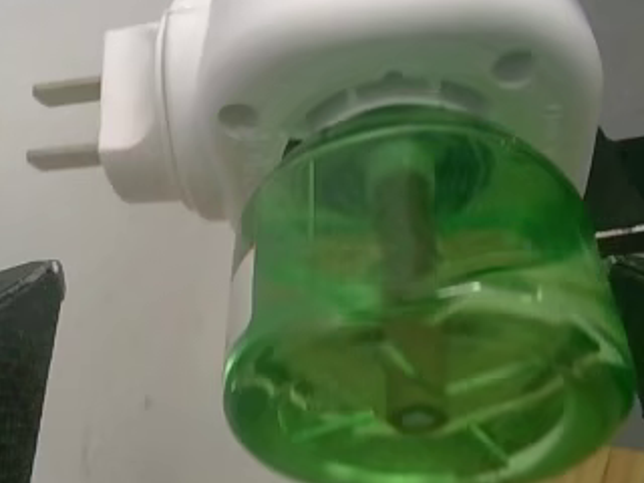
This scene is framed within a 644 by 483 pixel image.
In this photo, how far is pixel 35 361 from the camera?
88 millimetres

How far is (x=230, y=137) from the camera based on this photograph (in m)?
0.100

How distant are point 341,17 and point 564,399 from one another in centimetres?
5.0

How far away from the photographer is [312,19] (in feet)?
0.297

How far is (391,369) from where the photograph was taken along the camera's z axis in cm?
8.7

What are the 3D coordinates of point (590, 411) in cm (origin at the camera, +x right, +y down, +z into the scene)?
(3.0, 1.9, 9.1)

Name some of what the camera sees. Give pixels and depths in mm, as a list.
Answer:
- green liquid bottle (425, 320): 83 mm

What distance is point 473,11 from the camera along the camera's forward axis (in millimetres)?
91

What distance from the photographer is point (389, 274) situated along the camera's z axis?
0.085m

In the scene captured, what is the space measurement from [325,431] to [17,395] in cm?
3.4

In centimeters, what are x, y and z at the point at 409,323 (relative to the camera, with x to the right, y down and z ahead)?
(0.9, 0.8, 8.3)

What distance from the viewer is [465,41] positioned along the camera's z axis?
0.092 metres

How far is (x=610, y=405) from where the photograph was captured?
0.294 ft

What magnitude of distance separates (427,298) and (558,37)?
0.117 ft
